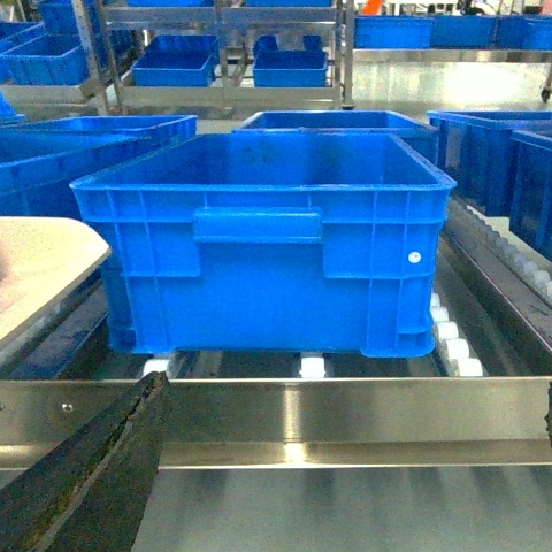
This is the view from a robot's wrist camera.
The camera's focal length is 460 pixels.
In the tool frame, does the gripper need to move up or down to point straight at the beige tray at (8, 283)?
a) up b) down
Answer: b
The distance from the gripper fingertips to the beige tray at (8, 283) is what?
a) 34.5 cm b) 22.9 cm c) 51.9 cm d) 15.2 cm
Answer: a
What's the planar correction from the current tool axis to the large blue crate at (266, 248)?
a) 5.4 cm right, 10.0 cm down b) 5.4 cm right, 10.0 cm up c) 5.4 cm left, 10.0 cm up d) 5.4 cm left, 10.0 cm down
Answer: d
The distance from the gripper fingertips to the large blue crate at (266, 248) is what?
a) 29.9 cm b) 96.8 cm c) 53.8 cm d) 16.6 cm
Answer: a
